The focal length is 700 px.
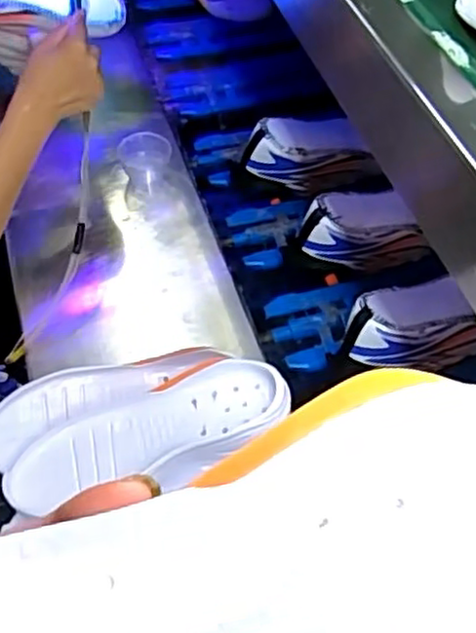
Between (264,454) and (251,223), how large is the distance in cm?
67.4

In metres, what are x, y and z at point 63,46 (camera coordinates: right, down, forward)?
(-0.180, -0.278, 0.678)

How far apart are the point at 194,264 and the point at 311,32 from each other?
0.380 metres

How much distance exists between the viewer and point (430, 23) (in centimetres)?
44.6

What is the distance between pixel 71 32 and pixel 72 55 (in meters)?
0.044

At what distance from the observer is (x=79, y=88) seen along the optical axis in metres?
0.681

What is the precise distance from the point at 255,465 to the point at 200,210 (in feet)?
2.100

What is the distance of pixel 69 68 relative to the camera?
0.669 meters

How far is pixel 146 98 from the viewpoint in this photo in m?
0.930

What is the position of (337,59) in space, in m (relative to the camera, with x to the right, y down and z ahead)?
(0.137, -0.357, 0.924)

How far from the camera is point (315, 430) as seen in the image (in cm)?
20.1

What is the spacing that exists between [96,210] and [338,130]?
32.4cm

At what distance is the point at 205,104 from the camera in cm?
97.3

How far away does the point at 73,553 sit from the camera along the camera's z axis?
0.218m

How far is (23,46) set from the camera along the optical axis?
0.800m

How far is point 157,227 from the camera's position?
0.802m

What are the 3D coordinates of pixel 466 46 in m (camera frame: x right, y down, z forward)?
(0.147, -0.175, 0.428)

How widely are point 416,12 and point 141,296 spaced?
1.404 feet
